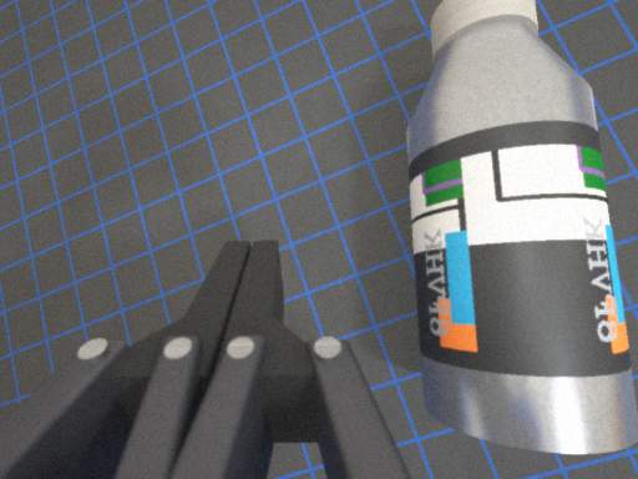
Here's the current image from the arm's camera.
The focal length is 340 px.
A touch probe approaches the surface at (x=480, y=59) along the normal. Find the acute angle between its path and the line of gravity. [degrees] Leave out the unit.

32

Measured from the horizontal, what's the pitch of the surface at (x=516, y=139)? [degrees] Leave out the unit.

7

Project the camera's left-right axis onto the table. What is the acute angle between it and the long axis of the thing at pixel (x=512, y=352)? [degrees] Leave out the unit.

89

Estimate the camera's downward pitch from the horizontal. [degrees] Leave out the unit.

77

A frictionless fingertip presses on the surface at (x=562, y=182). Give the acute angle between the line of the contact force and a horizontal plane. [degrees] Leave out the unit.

75

